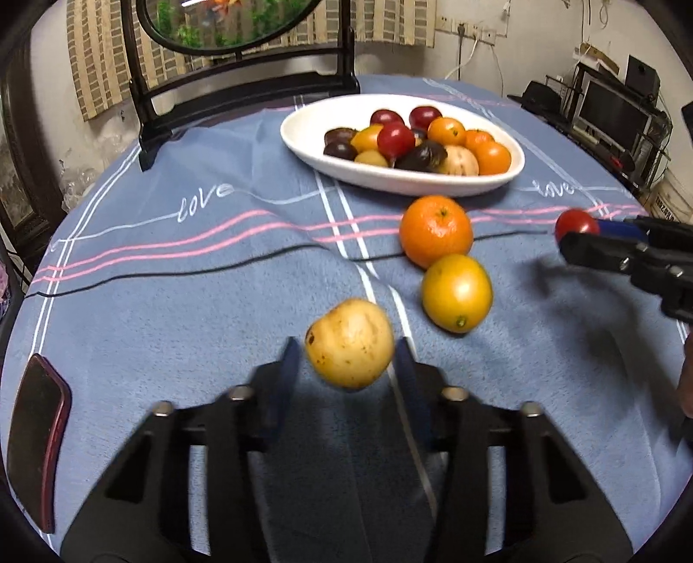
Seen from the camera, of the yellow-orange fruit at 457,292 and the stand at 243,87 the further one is the stand.
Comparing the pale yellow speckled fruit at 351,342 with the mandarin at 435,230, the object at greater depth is the mandarin.
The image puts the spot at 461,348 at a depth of 12.6 cm.
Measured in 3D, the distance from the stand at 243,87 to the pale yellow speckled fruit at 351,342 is 42.4 cm.
